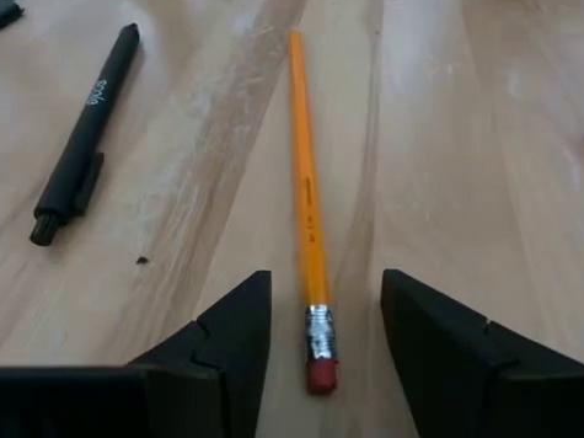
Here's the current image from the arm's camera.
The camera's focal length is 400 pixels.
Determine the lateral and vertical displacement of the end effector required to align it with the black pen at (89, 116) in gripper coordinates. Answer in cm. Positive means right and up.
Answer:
(-8.8, 3.9)
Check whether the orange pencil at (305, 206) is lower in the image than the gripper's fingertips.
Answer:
no
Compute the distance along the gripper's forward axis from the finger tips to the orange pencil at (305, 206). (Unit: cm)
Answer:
2.8
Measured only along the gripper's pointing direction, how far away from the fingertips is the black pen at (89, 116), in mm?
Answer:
63
